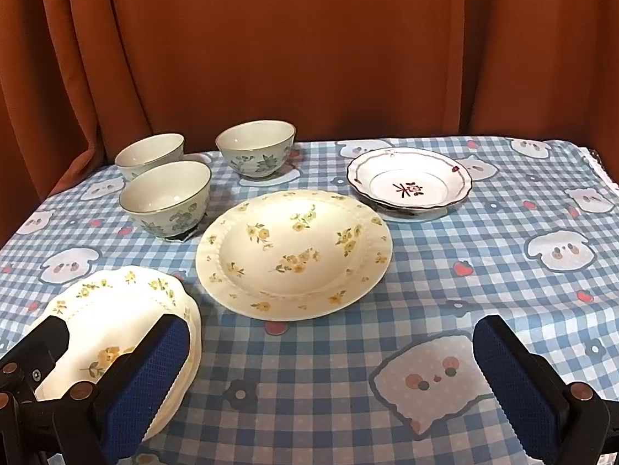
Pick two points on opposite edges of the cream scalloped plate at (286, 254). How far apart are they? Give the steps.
Real size ≈ 20.0 cm
Opposite edges: (196, 267), (391, 243)
Apparent size = √((391 − 196)² + (267 − 243)²) = 196 px
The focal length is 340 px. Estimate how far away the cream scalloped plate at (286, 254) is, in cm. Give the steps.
Distance from the camera = focal length × real size / apparent size = 340 × 20.0 / 196 = 34.7 cm
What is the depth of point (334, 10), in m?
0.474
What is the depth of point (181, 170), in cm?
43.3
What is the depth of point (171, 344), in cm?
9.1
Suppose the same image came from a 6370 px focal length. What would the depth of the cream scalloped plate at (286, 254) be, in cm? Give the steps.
Distance from the camera = focal length × real size / apparent size = 6370 × 20.0 / 196 = 650.0 cm
